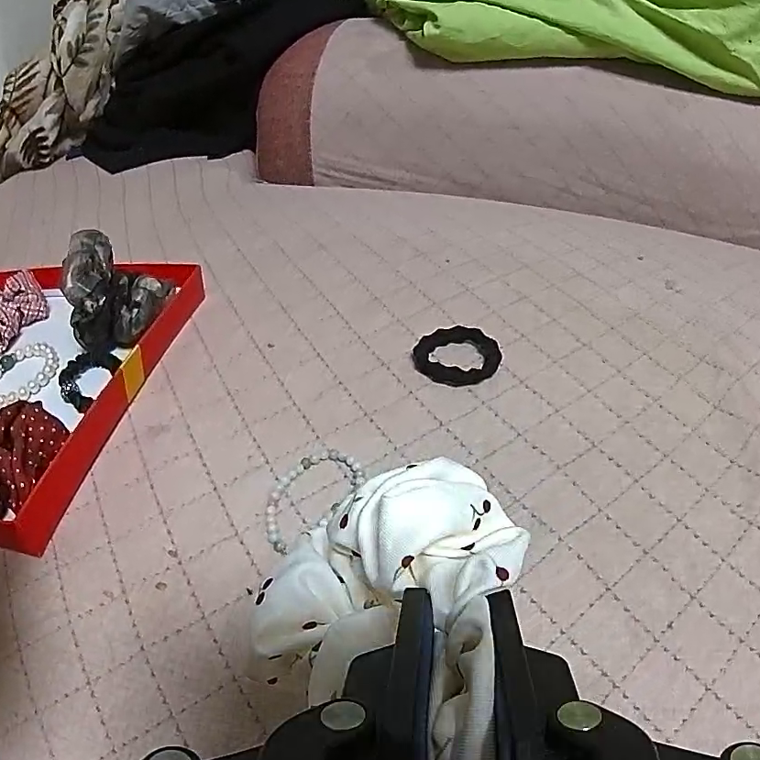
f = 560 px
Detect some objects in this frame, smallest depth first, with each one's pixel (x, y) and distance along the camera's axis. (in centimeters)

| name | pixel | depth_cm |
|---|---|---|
| black hair tie | [69, 376] | 32.2 |
| black hair tie | [488, 347] | 38.5 |

